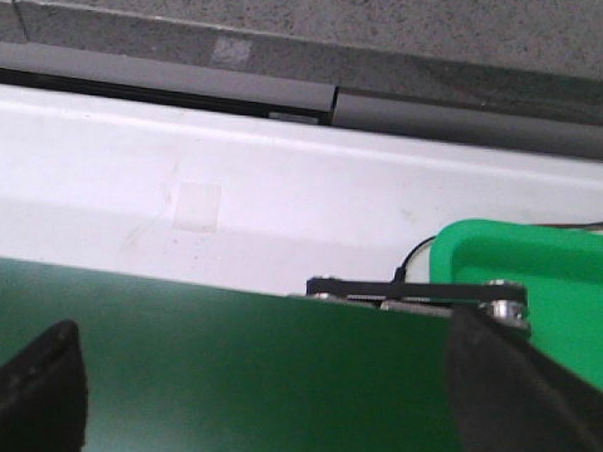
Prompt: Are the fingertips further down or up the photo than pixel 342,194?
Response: Down.

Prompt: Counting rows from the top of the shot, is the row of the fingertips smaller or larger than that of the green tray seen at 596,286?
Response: Larger.

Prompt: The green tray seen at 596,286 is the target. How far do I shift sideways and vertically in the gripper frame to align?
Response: 21.9 cm to the right, 13.4 cm down.

